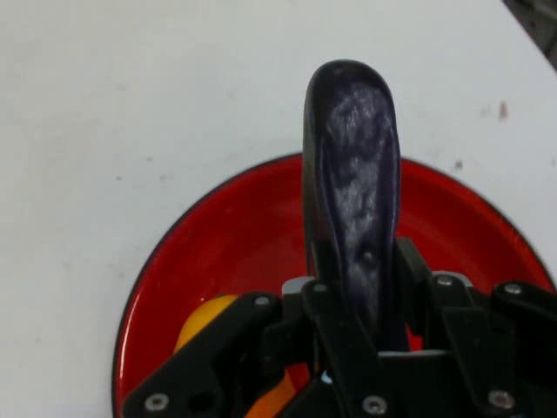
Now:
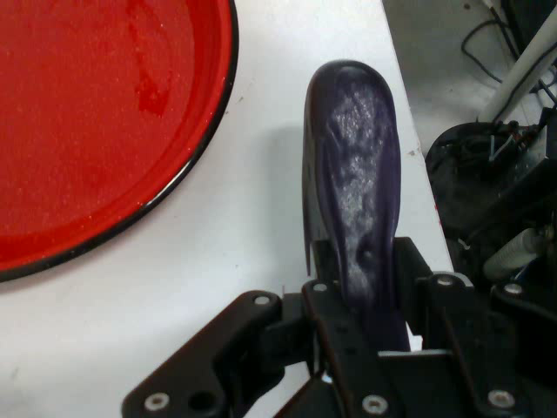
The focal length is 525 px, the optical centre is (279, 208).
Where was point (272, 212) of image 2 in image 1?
out of view
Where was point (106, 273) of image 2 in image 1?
out of view
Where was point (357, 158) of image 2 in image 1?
moved
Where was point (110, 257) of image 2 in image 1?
out of view
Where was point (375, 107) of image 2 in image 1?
moved
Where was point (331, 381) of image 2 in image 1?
on the gripper
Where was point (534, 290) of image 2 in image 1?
on the gripper
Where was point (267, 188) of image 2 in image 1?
out of view
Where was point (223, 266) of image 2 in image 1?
out of view
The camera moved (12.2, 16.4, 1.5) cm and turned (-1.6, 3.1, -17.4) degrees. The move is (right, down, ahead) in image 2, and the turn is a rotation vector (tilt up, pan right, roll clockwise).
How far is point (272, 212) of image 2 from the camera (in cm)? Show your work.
In image 1: out of view, so can't triangulate
Depth by eye ≈ 27.4 cm
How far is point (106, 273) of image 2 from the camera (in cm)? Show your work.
In image 1: out of view, so can't triangulate
Depth by eye ≈ 25.9 cm
